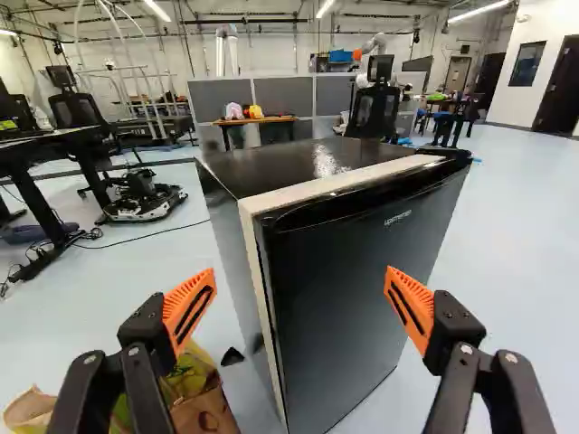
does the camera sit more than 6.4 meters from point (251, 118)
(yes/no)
no
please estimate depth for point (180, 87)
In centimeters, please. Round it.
approximately 564 centimeters
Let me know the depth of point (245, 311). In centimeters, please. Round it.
approximately 55 centimeters
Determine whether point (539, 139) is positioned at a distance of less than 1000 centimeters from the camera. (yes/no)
yes
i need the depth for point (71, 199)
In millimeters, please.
approximately 2456 millimeters
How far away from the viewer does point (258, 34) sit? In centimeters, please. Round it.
approximately 580 centimeters
